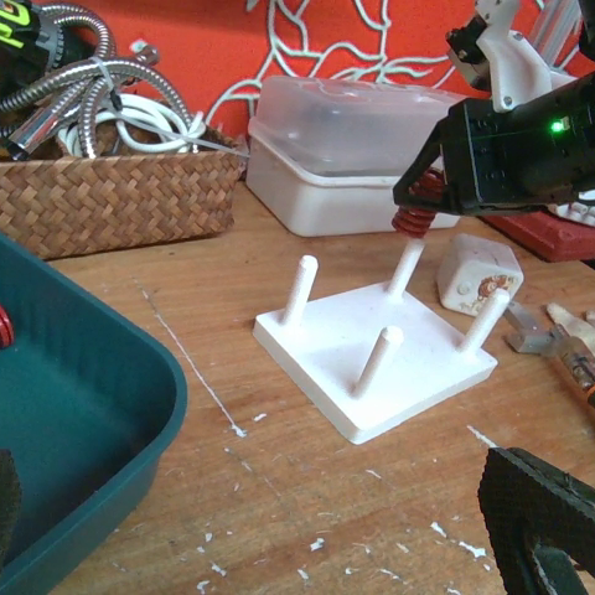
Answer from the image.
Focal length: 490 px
Is the gap between the fingertips and the large spring at (412,224) smaller than 56 cm?

Yes.

How much approach distance remains between the fingertips and the green light at (555,125)?

Approx. 20.7 cm.

Calculate the gripper-frame translation, excluding approach, that aligns the gripper with the green light at (555,125).

16.6 cm right; 4.7 cm up.

